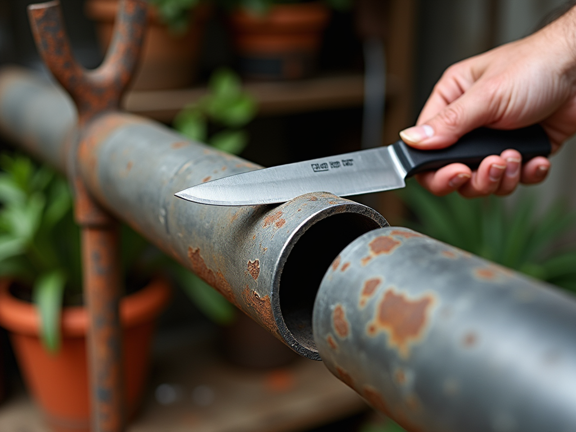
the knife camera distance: 551 mm
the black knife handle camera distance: 640 mm
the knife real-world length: 230 mm
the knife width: 25 mm
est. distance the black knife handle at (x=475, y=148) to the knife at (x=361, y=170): 128 mm
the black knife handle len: 107 mm
